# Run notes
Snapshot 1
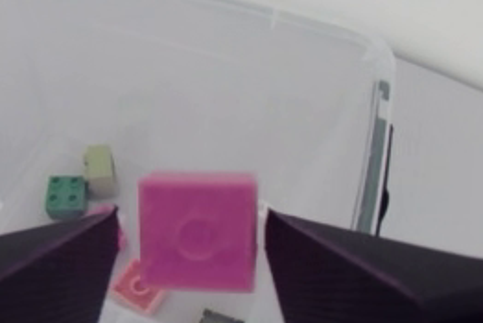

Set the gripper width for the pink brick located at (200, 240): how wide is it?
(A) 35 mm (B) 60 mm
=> (A) 35 mm
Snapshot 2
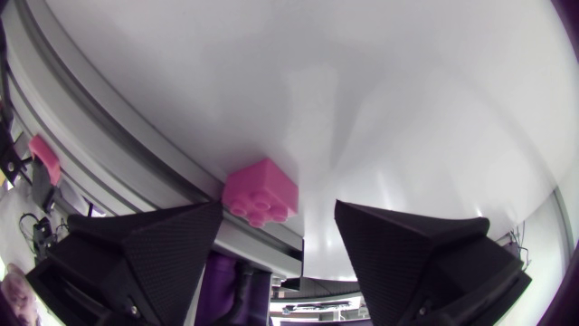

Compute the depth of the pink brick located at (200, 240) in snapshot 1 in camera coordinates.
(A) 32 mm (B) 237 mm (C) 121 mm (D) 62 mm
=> (C) 121 mm
